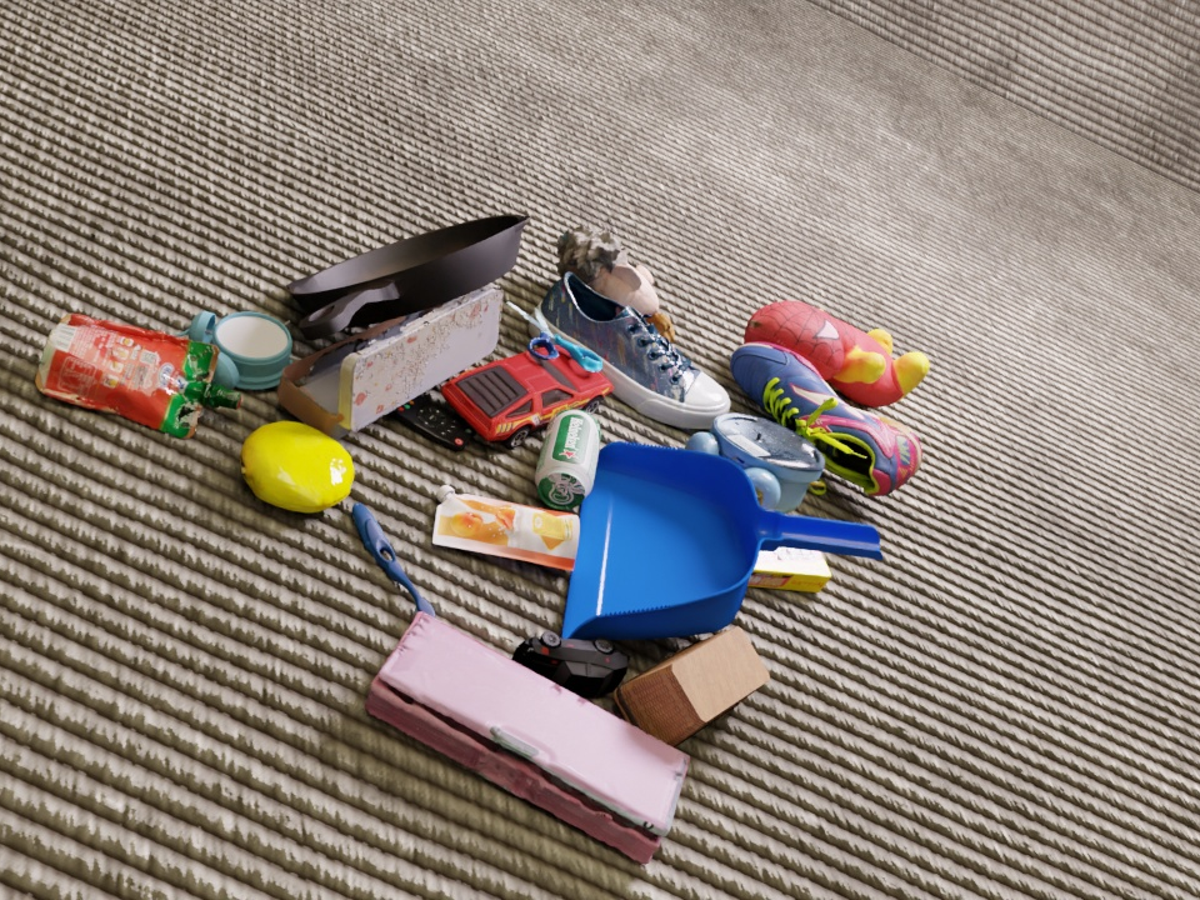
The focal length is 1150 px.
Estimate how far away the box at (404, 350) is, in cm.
104.0
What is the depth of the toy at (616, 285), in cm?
126.9
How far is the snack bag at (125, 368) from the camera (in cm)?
93.8
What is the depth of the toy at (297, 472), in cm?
93.3
